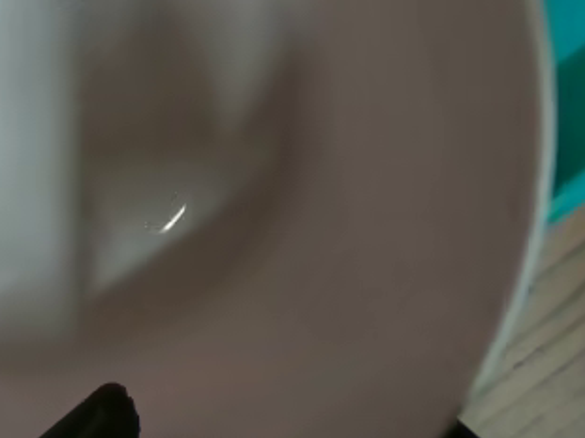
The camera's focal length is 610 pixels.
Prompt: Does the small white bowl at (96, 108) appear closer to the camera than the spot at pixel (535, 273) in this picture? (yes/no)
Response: yes

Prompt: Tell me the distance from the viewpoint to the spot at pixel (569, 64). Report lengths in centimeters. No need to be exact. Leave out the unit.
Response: 11

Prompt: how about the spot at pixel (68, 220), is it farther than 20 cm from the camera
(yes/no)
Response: no

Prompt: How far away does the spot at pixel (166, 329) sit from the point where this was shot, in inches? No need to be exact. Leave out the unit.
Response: 4

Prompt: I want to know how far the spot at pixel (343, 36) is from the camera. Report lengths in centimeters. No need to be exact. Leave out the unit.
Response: 10

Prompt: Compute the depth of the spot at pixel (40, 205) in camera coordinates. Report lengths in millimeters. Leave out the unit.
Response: 105

